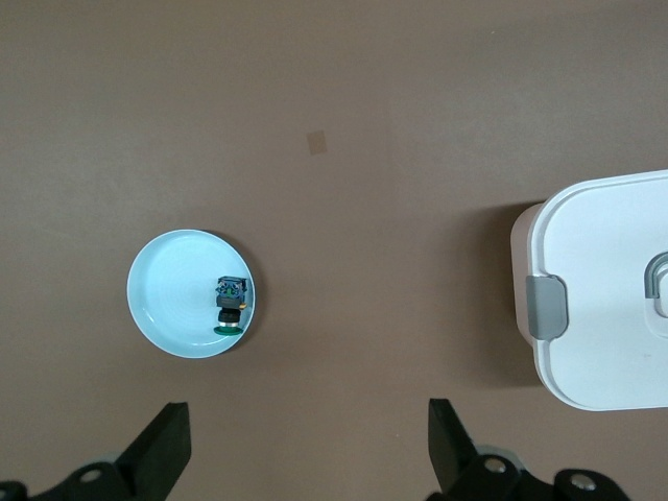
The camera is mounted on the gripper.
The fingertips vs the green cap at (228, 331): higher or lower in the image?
lower
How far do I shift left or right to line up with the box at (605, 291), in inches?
10.7 inches to the right
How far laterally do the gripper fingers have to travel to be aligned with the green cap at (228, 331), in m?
0.139 meters to the left
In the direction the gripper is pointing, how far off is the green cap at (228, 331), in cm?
38.0 centimeters
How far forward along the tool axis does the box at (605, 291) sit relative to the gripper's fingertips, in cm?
22.9 centimeters
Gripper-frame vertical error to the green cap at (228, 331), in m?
0.075 meters down
